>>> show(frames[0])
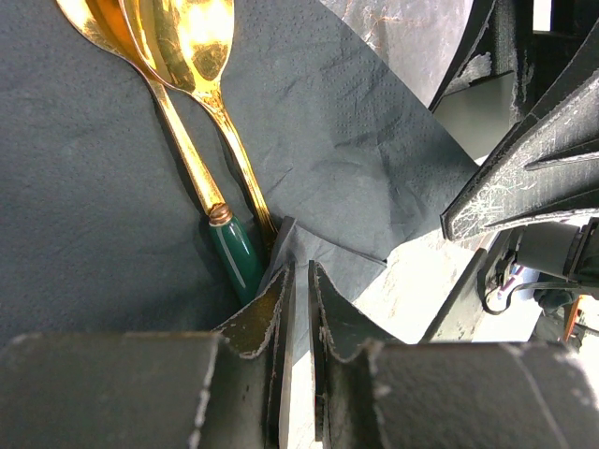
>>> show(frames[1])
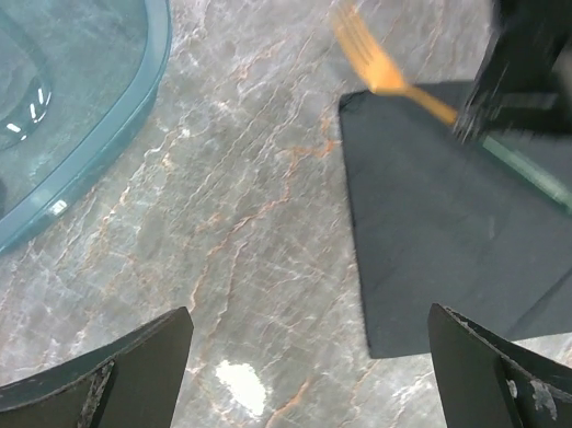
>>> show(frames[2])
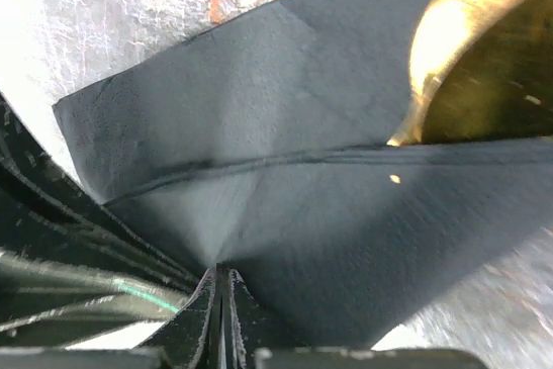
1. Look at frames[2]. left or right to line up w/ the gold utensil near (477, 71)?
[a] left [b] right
[b]
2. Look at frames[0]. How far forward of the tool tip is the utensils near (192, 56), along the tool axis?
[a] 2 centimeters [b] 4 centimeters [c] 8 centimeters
[a]
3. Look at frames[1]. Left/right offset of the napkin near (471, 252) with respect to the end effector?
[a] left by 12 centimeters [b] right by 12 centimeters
[b]
